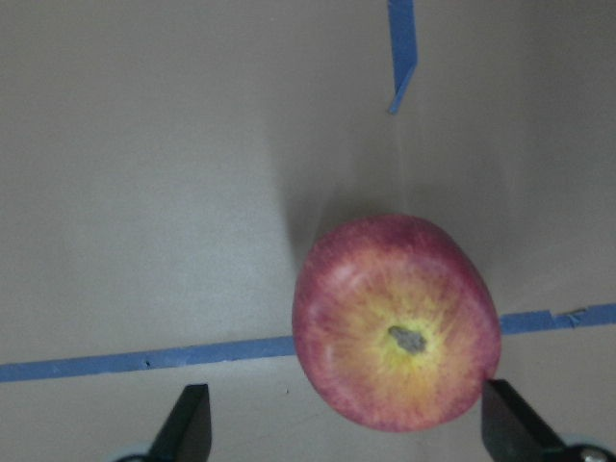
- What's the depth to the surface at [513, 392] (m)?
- The surface at [513, 392] is at a depth of 0.134 metres.
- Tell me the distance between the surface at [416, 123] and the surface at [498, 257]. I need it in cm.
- distance from the surface at [416, 123] to the surface at [498, 257] is roughly 6.8 centimetres
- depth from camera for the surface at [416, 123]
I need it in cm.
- From the lens, the surface at [416, 123] is about 18.5 centimetres away.
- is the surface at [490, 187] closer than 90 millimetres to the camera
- Nope.
